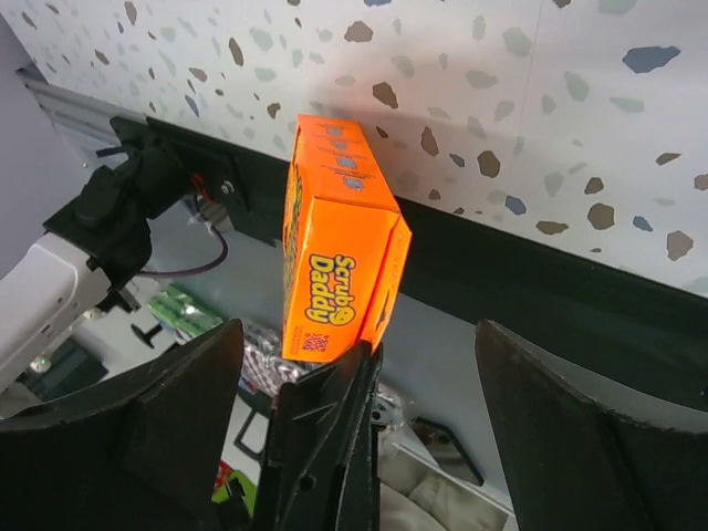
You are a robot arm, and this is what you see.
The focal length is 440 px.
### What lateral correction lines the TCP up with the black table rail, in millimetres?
120 millimeters right

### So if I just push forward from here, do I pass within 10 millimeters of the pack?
nope

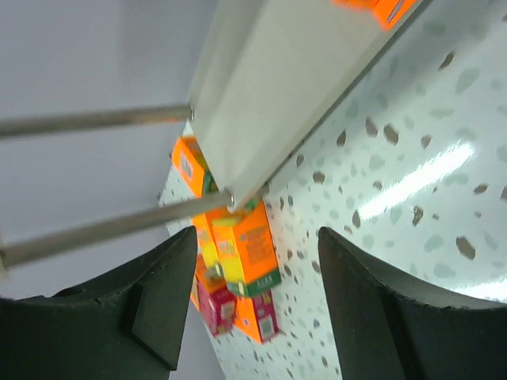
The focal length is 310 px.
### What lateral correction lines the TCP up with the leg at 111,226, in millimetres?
173 millimeters left

